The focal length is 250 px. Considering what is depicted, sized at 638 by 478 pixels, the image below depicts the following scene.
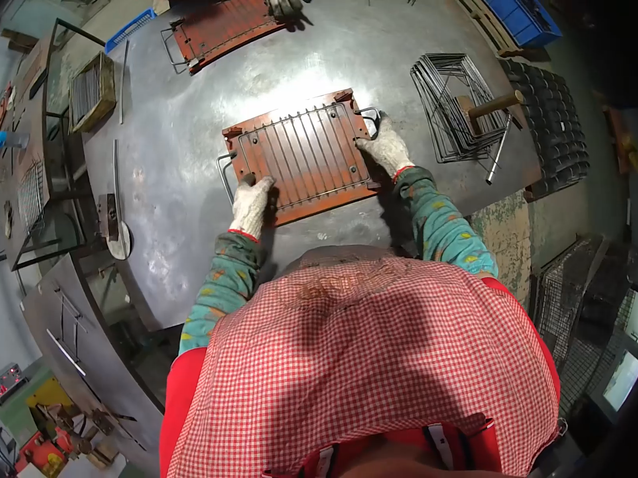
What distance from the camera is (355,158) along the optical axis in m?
0.512

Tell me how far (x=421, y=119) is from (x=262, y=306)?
542mm

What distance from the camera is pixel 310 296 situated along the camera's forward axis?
24.8cm

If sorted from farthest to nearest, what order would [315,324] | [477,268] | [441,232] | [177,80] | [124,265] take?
[124,265] → [177,80] → [441,232] → [477,268] → [315,324]

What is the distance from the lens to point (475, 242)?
30.4 centimetres

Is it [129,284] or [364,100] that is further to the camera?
[129,284]

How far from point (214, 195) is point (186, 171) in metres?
0.100

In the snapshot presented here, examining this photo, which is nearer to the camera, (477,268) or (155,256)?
(477,268)

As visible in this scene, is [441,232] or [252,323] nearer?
[252,323]

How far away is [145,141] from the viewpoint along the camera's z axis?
493mm

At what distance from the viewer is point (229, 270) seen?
35.4 cm

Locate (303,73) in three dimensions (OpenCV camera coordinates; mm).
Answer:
(-26, -393, 485)

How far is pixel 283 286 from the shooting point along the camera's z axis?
273 mm

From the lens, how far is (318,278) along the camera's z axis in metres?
0.279

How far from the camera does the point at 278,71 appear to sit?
48.1 centimetres

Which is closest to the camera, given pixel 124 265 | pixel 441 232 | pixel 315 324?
pixel 315 324

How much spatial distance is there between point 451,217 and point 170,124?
2.126ft

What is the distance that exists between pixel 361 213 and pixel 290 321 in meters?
0.376

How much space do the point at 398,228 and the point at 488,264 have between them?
0.265 meters

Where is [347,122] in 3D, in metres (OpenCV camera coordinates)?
(0.068, -0.256, 0.498)

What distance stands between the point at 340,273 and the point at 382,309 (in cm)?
8.9

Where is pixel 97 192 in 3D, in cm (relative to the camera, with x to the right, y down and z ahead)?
(-68.1, -15.1, 51.9)

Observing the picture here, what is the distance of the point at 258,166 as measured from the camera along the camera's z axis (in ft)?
1.656
